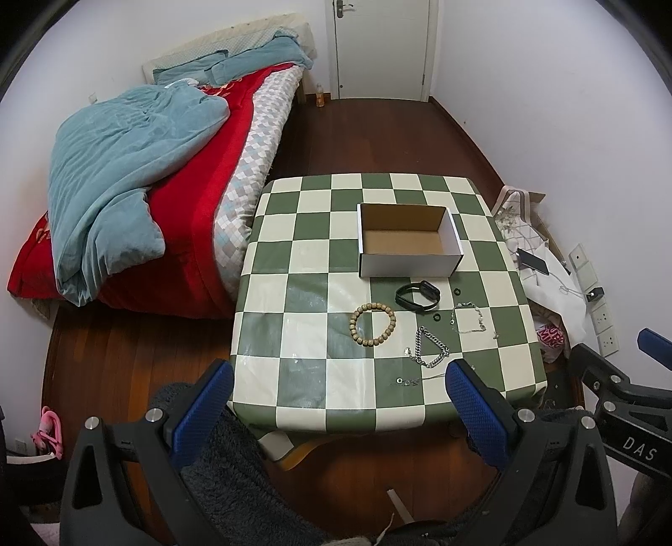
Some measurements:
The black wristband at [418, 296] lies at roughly 17.1 inches from the camera.
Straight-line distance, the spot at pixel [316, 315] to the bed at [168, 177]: 23.6 inches.
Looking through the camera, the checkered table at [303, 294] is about 17.6 inches away.
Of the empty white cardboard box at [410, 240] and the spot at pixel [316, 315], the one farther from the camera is the empty white cardboard box at [410, 240].
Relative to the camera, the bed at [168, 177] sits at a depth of 22.8 inches.
